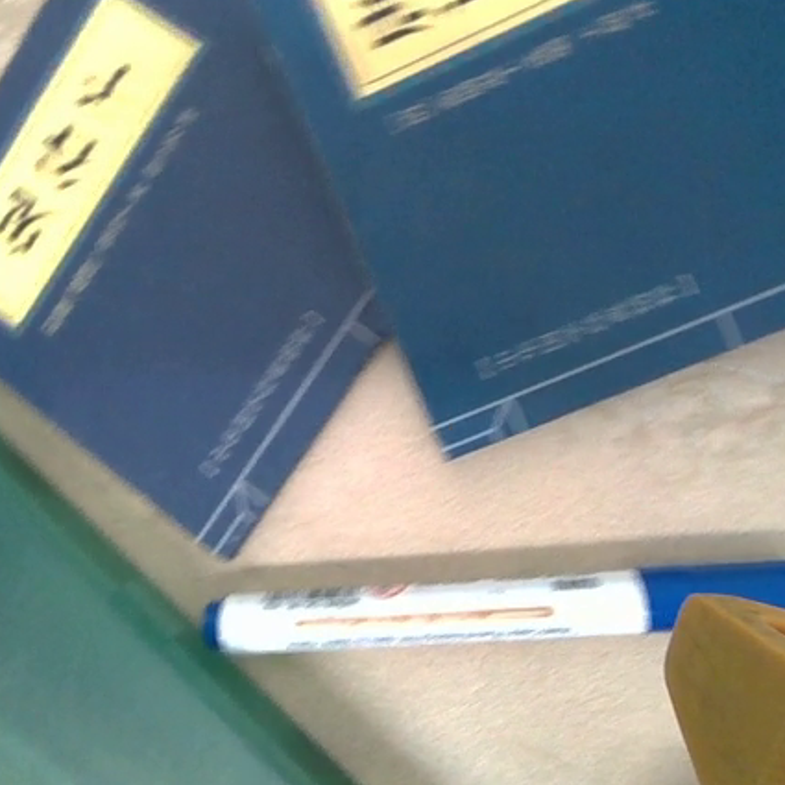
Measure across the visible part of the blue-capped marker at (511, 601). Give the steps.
Physical size ≈ 1.3 cm
Edges: (510, 580), (514, 639)
Size in the image = √((514 - 510)² + (639 - 580)²) = 59 px
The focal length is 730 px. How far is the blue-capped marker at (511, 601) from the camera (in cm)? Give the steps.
Depth = focal length × physical size / size in the image = 730 × 1.3 / 59 = 16.1 cm
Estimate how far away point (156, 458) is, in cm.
19.2
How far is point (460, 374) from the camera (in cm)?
16.7
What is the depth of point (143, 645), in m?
0.17
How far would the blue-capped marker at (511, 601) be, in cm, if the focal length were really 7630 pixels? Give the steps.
Depth = focal length × physical size / size in the image = 7630 × 1.3 / 59 = 168.1 cm
